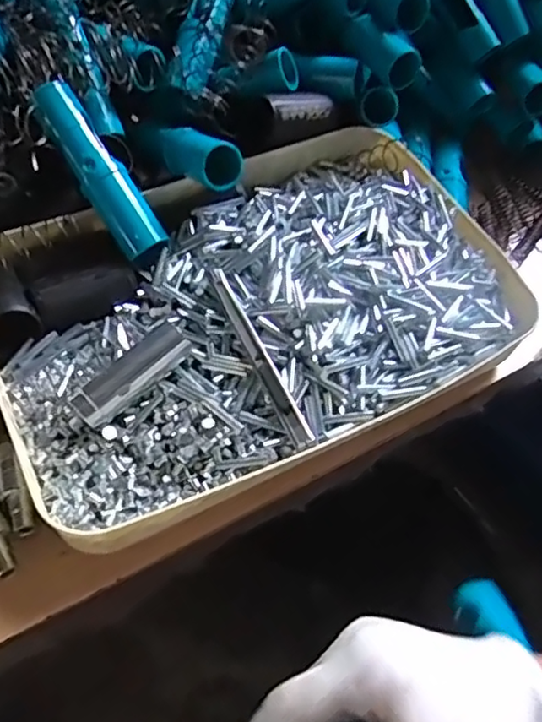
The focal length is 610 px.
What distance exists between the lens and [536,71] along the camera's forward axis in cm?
50.3

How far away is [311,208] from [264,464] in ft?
0.619

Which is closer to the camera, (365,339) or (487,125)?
(365,339)

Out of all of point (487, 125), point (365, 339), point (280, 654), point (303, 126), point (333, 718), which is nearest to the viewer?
point (333, 718)

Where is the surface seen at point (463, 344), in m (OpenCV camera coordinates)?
(0.119, -0.010, 0.373)

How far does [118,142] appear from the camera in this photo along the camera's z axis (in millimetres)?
430

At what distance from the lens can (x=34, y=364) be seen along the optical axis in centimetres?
37.2

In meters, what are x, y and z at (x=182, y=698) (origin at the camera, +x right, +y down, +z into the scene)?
(-0.112, 0.432, 0.796)

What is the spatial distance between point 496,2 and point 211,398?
1.397ft

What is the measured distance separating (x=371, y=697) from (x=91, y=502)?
6.28 inches

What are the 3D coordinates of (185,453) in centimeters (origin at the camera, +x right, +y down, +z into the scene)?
(-4.5, 4.9, 32.9)

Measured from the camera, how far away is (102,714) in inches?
30.98

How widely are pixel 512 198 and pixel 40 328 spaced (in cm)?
39.5

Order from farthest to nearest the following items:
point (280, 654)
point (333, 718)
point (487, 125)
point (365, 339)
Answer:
point (280, 654) → point (487, 125) → point (365, 339) → point (333, 718)

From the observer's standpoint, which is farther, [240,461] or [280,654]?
[280,654]

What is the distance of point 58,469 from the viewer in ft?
1.072

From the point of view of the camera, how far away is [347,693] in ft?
0.839

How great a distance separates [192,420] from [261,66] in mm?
257

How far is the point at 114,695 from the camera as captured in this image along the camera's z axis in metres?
0.793

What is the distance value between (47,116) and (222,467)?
246 mm

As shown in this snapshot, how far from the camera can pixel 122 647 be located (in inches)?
31.58

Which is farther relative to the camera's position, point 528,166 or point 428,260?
point 528,166

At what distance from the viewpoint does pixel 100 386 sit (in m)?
0.331
